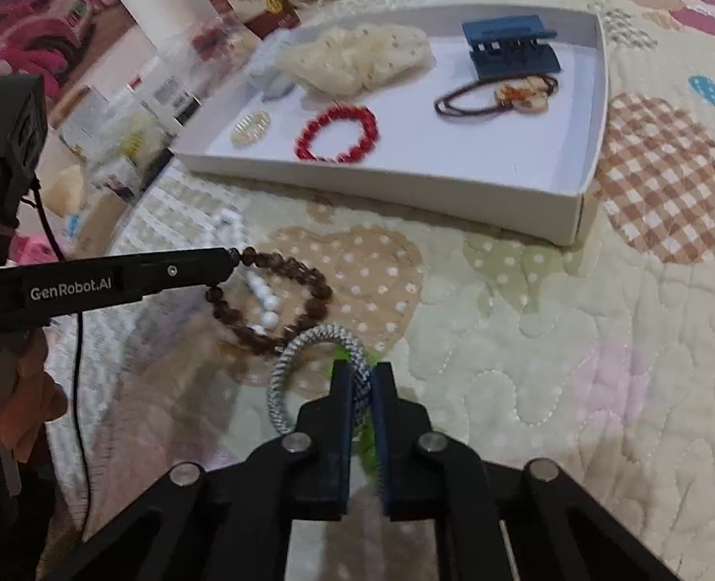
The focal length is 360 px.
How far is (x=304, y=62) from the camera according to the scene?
0.240m

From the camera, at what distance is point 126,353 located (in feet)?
0.757

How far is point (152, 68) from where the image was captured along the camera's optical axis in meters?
0.295

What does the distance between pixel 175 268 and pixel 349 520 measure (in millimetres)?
136

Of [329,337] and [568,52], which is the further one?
[568,52]

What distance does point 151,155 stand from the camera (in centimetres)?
37.5

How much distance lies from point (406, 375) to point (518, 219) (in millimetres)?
82

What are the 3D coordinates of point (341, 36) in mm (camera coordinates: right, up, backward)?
(-14, 230, -266)

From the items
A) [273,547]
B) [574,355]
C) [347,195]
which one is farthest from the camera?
[347,195]

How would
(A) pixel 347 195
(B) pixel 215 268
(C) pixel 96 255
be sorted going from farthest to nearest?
(C) pixel 96 255, (A) pixel 347 195, (B) pixel 215 268

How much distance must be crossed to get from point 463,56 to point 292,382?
26.4cm

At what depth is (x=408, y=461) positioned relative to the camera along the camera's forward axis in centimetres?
7.2

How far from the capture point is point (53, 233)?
368mm

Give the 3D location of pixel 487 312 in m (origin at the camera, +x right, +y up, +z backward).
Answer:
(0.055, -0.010, -0.144)

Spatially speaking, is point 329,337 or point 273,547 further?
point 329,337

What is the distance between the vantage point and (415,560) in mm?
107

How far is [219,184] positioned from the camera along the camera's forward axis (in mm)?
278

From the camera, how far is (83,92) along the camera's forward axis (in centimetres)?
30.3

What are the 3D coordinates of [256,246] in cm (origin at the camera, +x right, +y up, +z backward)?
(-6.4, 2.8, -22.0)

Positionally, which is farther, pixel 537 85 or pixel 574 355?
pixel 537 85

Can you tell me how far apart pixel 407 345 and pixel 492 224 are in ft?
0.225

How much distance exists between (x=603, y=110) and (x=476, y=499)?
168 mm

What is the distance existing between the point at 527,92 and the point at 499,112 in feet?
0.080
